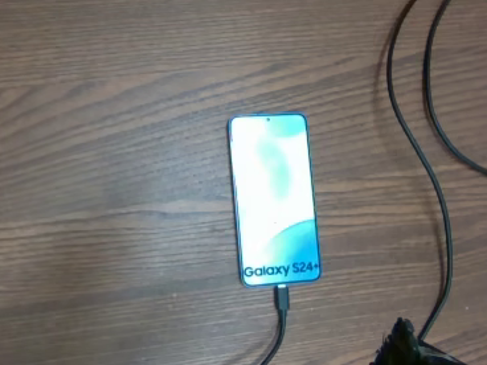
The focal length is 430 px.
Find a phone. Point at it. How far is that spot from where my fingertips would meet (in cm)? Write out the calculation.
Where the fingertips would meet: pixel (179, 353), depth ≈ 9.5 cm
Phone: pixel (269, 136), depth ≈ 40.1 cm
Ahead = object depth - fingertip depth = 40.1 - 9.5 = 30.6 cm
Right of the fingertips ≈ 8.1 cm
Down from the fingertips ≈ -9.4 cm
Distance = √(ahead² + right² + down²) = √(30.6² + 8.1² + (-9.4)²) = 33.0 cm
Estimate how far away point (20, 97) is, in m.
0.387
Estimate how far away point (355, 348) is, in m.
0.403
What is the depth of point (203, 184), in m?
0.399
